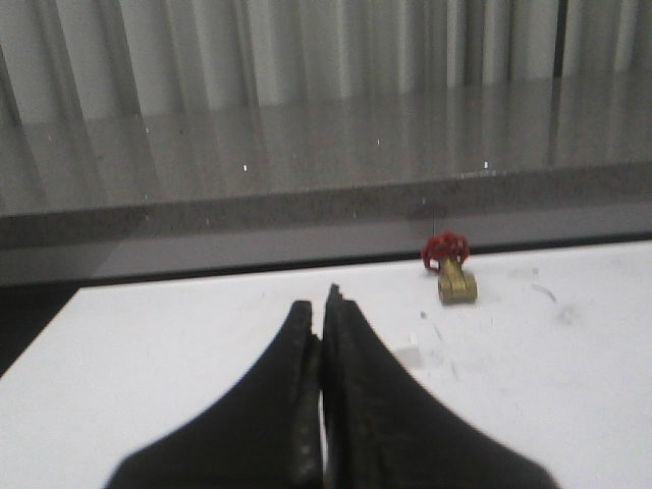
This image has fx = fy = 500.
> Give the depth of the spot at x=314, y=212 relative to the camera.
Approximately 56.6 cm
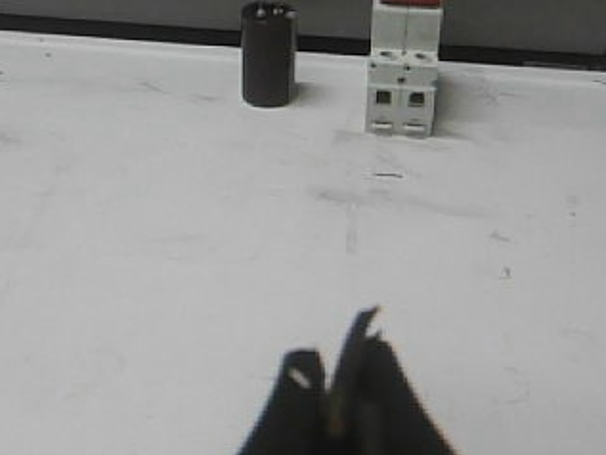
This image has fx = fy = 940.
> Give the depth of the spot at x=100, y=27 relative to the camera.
Approximately 58.5 cm
